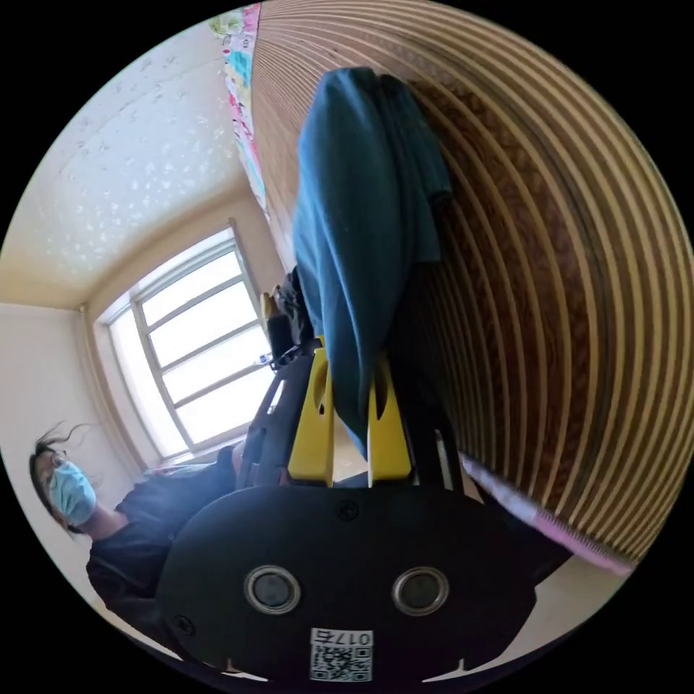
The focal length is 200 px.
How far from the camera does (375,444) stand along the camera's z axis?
2.68 inches

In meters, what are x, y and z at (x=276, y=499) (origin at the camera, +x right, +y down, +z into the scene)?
(-0.018, 0.039, 0.045)

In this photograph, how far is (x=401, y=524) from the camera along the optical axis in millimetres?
40

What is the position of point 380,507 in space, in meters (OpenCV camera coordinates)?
(0.010, 0.040, 0.044)

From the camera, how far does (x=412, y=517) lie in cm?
4.1

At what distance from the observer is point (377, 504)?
0.146 ft

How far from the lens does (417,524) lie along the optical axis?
1.55 inches

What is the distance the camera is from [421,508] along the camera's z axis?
4.3 cm

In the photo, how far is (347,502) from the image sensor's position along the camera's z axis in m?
0.046

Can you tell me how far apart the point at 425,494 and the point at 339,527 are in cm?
2.5

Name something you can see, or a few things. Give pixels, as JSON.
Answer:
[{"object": "jeans", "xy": [353, 202]}, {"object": "window", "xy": [196, 348]}, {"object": "striped mat", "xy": [563, 273]}]

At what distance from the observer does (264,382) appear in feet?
5.154
